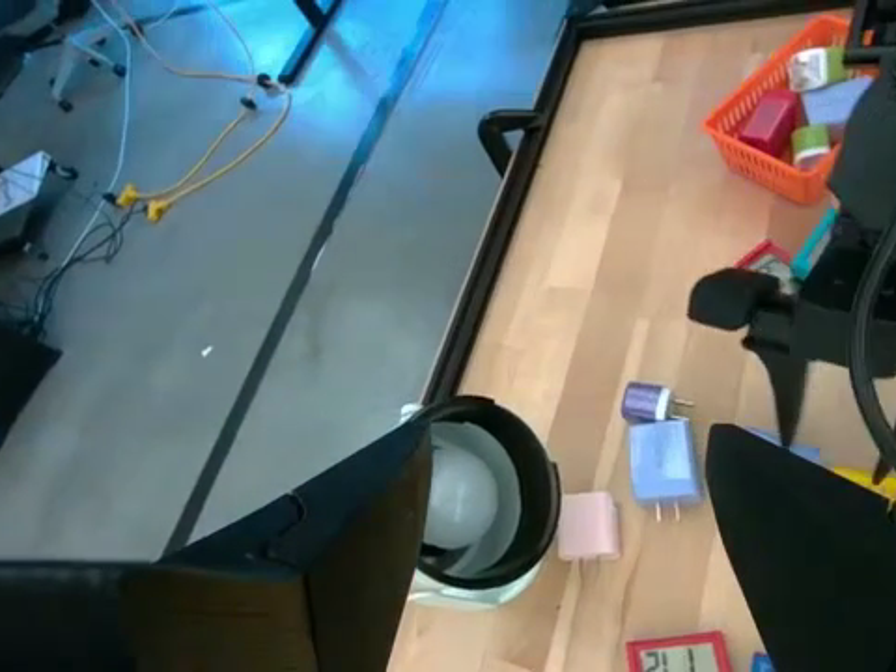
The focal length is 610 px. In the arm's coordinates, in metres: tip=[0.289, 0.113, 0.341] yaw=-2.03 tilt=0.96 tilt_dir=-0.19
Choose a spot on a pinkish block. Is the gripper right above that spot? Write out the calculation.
Pinkish block: at (588, 527)
Spot straight below the gripper: (719, 642)
Gap right in the image ≈ -0.076 m
Gap up in the image ≈ 0.076 m
Image right, in the arm's axes = (cos(yaw), sin(yaw)) = (cos(-2.03), sin(-2.03)) = (-0.443, -0.896)
Image up, in the arm's axes = (-sin(yaw), cos(yaw)) = (0.896, -0.443)
Move = gap right · image right + gap up · image up = -0.076 · (-0.443, -0.896) + 0.076 · (0.896, -0.443) = (0.102, 0.034) m
New position = tip + move = (0.289, 0.113) + (0.102, 0.034) = (0.391, 0.147) m
Distance to move = √(0.102² + 0.034²) = 0.108 m
Lined up (within 0.02 m)? 0.108 ≥ 0.02, so no
